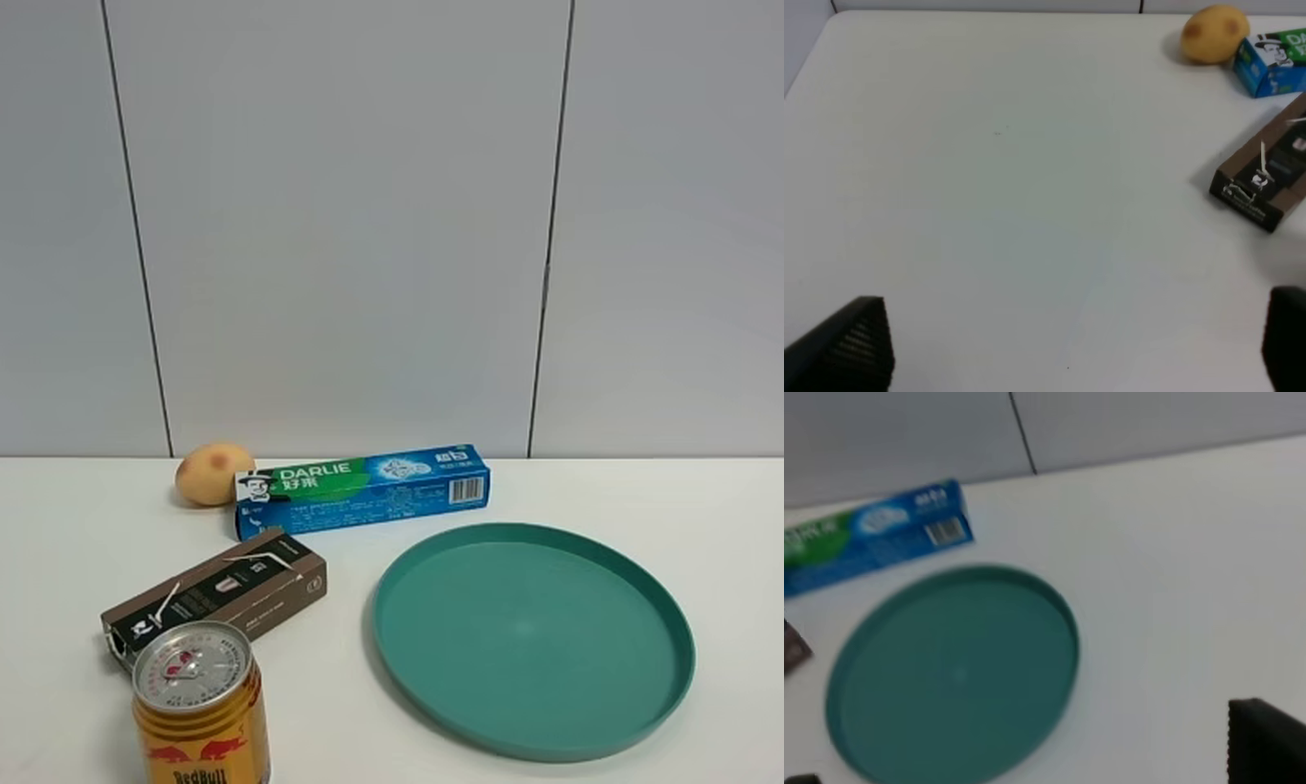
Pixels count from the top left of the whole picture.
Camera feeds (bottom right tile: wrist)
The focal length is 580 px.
Could you tell me the width of the plate @ (952, 675)?
[A] 20.3 cm [B] 44.4 cm
[A] 20.3 cm
Camera distance of the plate @ (952, 675)?
[A] 46.4 cm [B] 70.7 cm [C] 30.5 cm
[A] 46.4 cm
